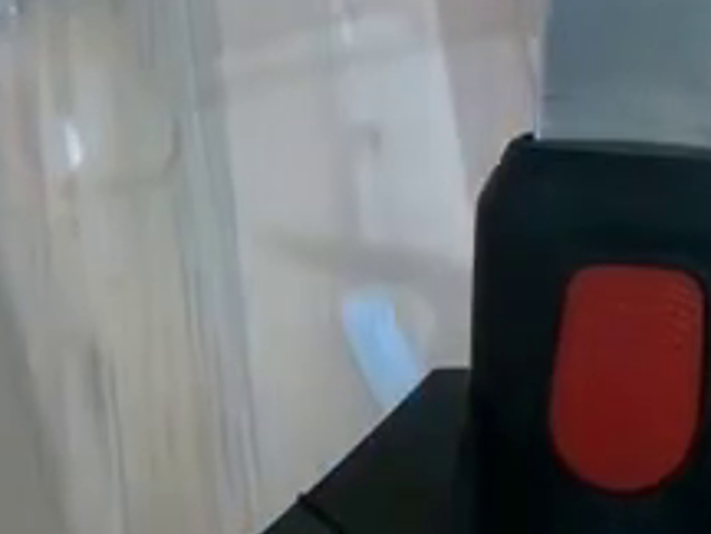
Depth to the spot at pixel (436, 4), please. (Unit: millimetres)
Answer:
I'd estimate 218 millimetres.
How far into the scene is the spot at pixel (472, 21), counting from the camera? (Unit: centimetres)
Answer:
It's about 21.6 centimetres away.
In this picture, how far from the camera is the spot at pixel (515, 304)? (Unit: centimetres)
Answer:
It's roughly 8.4 centimetres from the lens.
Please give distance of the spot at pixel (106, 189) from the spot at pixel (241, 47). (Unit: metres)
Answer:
About 0.039 metres, straight-line.
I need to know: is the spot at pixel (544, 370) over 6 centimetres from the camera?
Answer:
yes
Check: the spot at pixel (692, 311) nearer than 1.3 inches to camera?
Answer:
no
